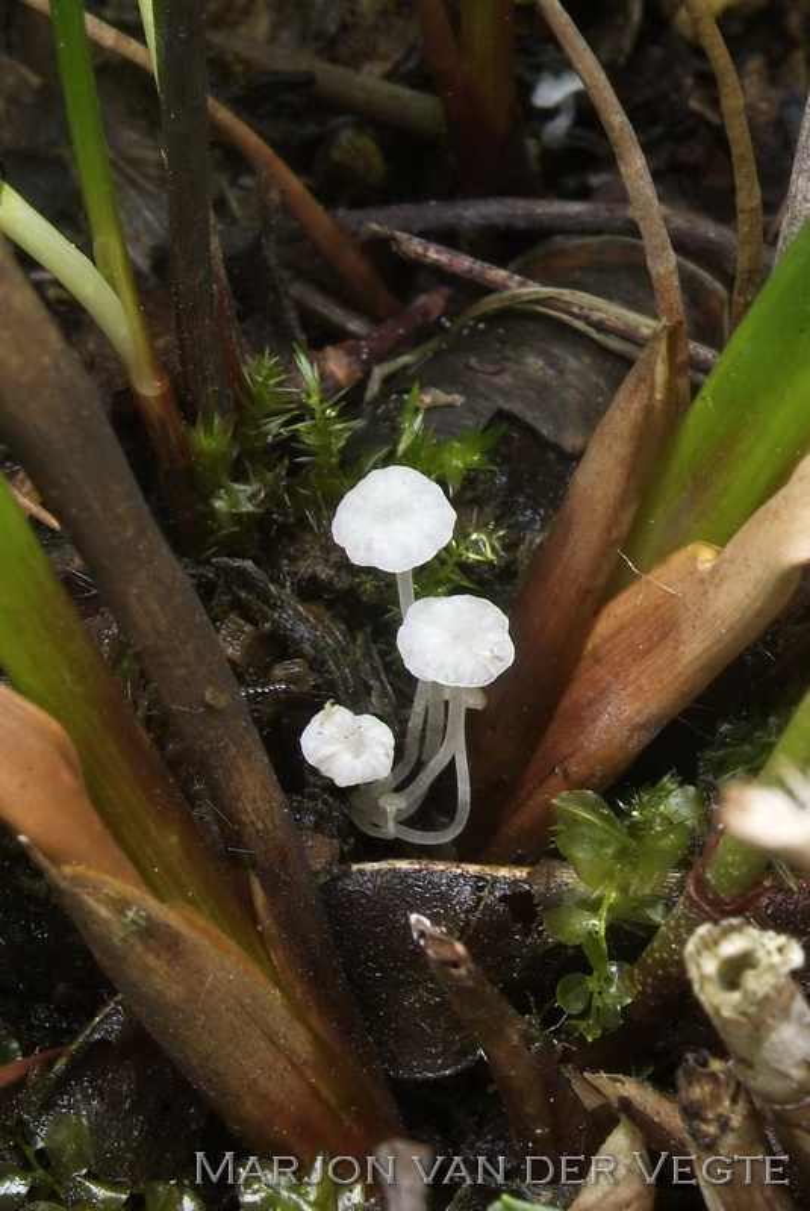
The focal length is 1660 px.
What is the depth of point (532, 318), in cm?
15.4
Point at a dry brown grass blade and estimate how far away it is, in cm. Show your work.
Position in the image: (573, 574)
Opposite edges: (491, 824), (668, 329)
Size in the image = sqrt((668 - 491)^2 + (824 - 329)^2) = 526 px
Real size ≈ 4.0 cm
Distance = focal length * real size / size in the image = 1660 * 4.0 / 526 = 12.6 cm
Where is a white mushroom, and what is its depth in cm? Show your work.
Position in the image: (459, 672)
Opposite edges: (405, 839), (474, 597)
Size in the image = sqrt((474 - 405)^2 + (839 - 597)^2) = 252 px
Real size ≈ 1.8 cm
Distance = focal length * real size / size in the image = 1660 * 1.8 / 252 = 11.9 cm
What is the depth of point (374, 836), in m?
0.135
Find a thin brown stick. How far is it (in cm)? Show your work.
Position in the image: (551, 217)
Opposite edges: (338, 212), (769, 249)
Size in the image = sqrt((769 - 338)^2 + (249 - 212)^2) = 433 px
Real size ≈ 4.3 cm
Distance = focal length * real size / size in the image = 1660 * 4.3 / 433 = 16.5 cm
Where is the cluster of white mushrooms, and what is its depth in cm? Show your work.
Position in the image: (426, 651)
Opposite edges: (405, 839), (417, 473)
Size in the image = sqrt((417 - 405)^2 + (839 - 473)^2) = 366 px
Real size ≈ 2.7 cm
Distance = focal length * real size / size in the image = 1660 * 2.7 / 366 = 12.2 cm
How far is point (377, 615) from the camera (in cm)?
14.4
